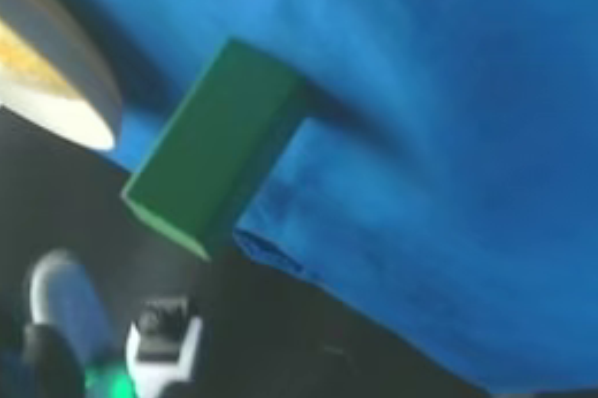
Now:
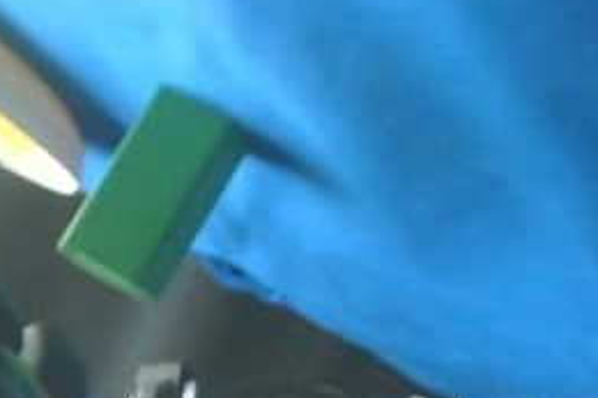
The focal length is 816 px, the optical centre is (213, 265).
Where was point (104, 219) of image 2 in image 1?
[164, 173]
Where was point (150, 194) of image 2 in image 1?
[214, 148]
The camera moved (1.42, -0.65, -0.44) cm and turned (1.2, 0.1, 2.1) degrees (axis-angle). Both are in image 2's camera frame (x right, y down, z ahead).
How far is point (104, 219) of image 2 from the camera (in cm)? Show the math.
In image 1: (164, 173)
Lens distortion: small
Without the rotation = (164, 173) rotated by (-1.2, -0.1, -2.1) degrees = (160, 192)
Shift in x = 160 - 104 = 56 px
Pixels from centre = 160 - 213 = -53 px
Depth = (focal length * move right - pixels from centre * move ahead) / shift = (816 * 1.42 - (-53) * (-0.44)) / 56 = (1158.72 - 23.32) / 56 = 1135.4 / 56 = 20.3 cm
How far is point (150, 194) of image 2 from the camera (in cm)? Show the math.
In image 1: (214, 148)
Lens distortion: small
Without the rotation = (214, 148) rotated by (-1.2, -0.1, -2.1) degrees = (209, 165)
Shift in x = 209 - 150 = 59 px
Pixels from centre = 209 - 213 = -4 px
Depth = (focal length * move right - pixels from centre * move ahead) / shift = (816 * 1.42 - (-4) * (-0.44)) / 59 = (1158.72 - 1.76) / 59 = 1156.96 / 59 = 19.6 cm
